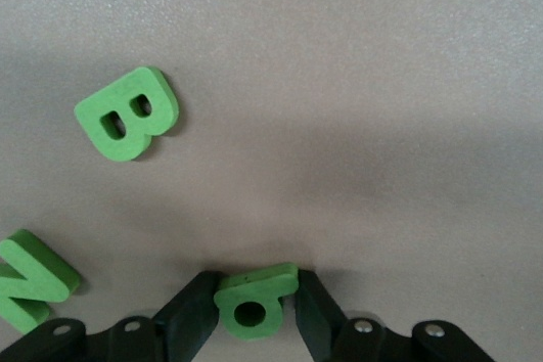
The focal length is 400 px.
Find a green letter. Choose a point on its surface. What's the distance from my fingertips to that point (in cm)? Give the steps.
Where the fingertips would meet: pixel (256, 305), depth ≈ 16.4 cm
Green letter: pixel (255, 295), depth ≈ 14.3 cm
Forward = object depth - fingertip depth = 14.3 - 16.4 = -2.1 cm
Right of the fingertips ≈ 0.1 cm
Down from the fingertips ≈ -1.2 cm
Total distance = √(forward² + right² + down²) = √((-2.1)² + 0.1² + (-1.2)²) = 2.4 cm
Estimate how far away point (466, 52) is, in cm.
13.2
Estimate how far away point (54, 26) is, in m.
0.134
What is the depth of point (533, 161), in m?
0.139
